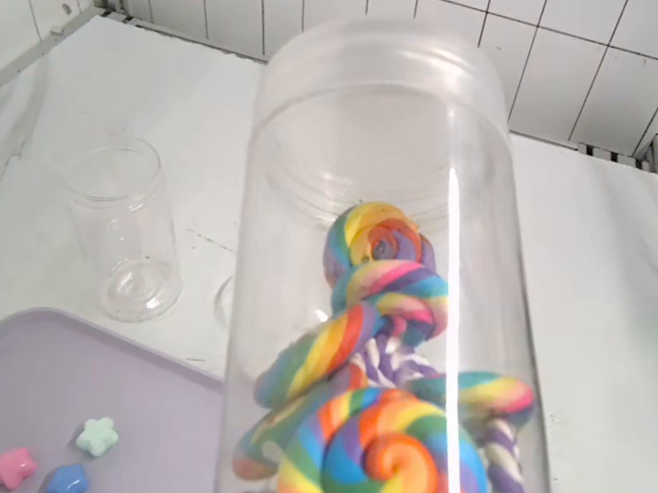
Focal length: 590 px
> in the picture how much farther away the surface at (578, 170) is than the surface at (367, 31)
53.3 cm
> What's the depth of the surface at (571, 191) in this frame?
61.2 cm
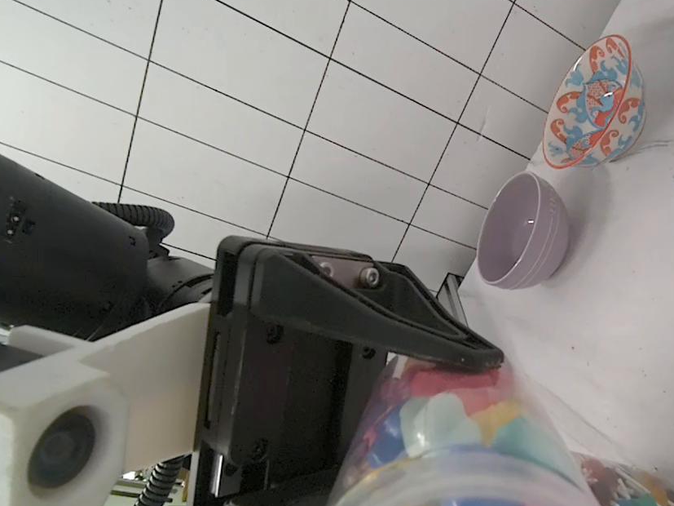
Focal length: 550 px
> in the picture how much farther away the surface at (662, 162) is than the surface at (240, 378)
23.8 cm
> What's the depth of the surface at (226, 231) in this frame?
75.9 cm
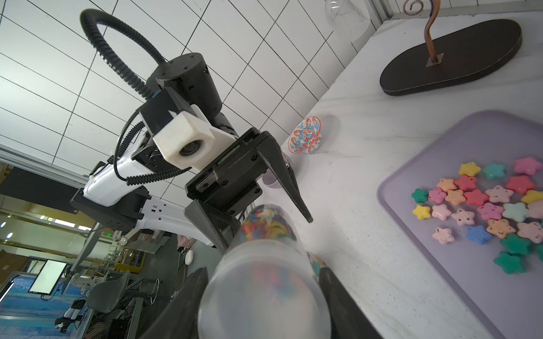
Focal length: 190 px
> What's the depth of the surface at (220, 182) in this frame?
20.0 cm
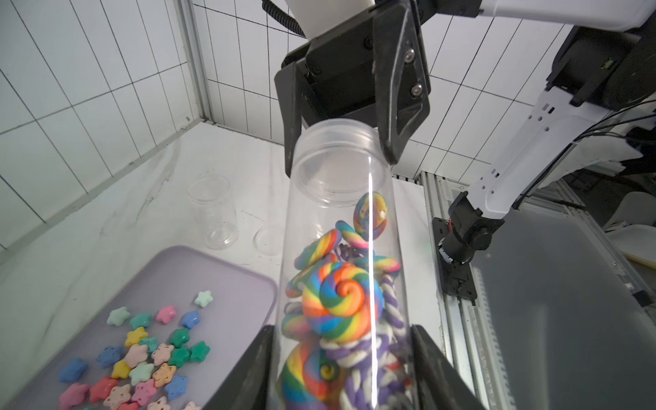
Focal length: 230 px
> What's the depth of the surface at (162, 63) in this frame?
55.2 cm
